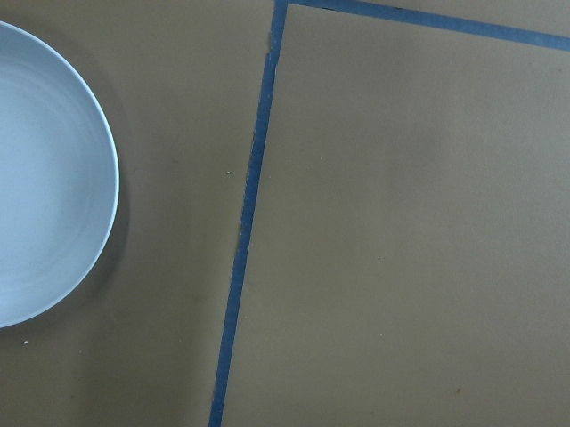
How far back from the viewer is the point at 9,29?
29.2cm

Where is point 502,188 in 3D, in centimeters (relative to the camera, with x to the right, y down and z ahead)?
(17.3, -1.9, 32.8)

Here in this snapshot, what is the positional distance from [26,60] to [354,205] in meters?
0.270

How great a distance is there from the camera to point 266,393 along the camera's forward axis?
339 millimetres

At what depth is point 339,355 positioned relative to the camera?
0.337m

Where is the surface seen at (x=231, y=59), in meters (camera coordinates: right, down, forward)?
(-0.042, -0.118, 0.318)

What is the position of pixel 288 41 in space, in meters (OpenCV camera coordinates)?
(0.002, -0.132, 0.317)

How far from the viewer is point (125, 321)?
0.333 metres

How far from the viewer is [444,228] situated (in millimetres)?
330

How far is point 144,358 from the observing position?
33.5cm

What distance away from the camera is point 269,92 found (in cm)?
32.0

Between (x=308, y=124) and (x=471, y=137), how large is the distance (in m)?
0.129

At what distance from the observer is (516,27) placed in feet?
1.044

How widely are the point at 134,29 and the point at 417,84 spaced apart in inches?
8.76

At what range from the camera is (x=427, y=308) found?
33.5 cm

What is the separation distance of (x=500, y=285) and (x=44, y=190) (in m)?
0.370

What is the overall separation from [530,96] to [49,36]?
0.377 metres

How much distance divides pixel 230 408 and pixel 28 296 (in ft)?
0.595
